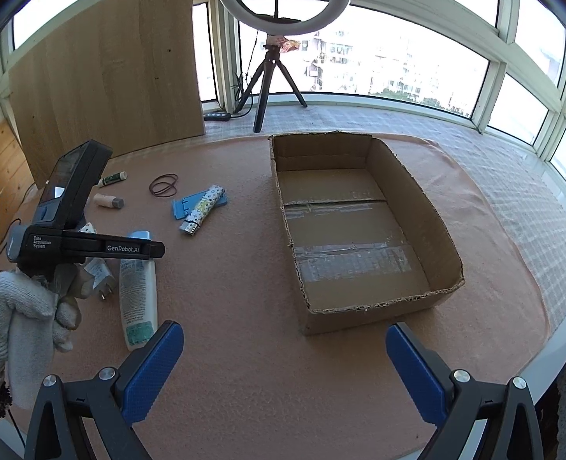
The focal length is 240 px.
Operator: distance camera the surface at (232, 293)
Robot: around 241 mm
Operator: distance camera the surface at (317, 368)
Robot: around 191 mm
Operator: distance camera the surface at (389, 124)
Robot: around 535 mm
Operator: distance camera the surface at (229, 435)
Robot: around 147 mm
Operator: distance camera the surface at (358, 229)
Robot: around 293 mm
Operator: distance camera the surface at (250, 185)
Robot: around 353 mm
